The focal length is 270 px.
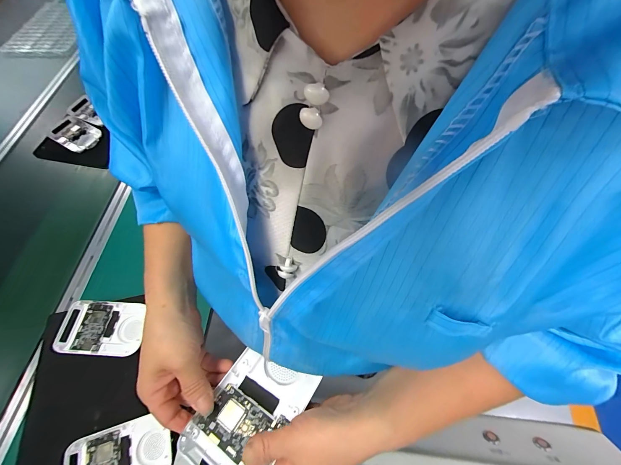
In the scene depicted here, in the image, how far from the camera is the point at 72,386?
20.96 inches

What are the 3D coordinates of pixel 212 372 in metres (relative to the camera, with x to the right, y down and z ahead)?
(-0.122, 0.175, 0.343)

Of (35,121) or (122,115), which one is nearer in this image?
(122,115)

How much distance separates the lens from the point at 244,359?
34.0cm

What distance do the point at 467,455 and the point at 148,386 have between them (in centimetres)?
44.0

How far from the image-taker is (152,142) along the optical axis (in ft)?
0.70

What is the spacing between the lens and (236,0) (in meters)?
0.13

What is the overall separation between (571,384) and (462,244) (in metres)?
0.20

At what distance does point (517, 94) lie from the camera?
0.301 feet

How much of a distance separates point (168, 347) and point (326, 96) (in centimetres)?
29.4

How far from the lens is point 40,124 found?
3.777 ft

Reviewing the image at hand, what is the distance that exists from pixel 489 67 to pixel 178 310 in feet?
1.12

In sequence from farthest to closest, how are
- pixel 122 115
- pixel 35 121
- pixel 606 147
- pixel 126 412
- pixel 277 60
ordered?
1. pixel 35 121
2. pixel 126 412
3. pixel 122 115
4. pixel 277 60
5. pixel 606 147

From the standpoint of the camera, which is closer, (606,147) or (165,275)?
(606,147)

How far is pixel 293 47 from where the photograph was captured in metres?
0.13

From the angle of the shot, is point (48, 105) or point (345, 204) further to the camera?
point (48, 105)

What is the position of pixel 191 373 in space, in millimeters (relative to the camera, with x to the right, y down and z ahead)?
(-127, 152, 294)

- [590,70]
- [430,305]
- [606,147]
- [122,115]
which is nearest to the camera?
[590,70]

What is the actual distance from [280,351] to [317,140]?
21.1 centimetres

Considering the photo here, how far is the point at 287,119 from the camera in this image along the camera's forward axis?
0.15 meters

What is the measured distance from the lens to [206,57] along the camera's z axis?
5.47 inches

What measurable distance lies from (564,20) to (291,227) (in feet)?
0.48

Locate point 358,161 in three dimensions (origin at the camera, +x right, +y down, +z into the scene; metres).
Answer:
(0.025, -0.037, 0.144)
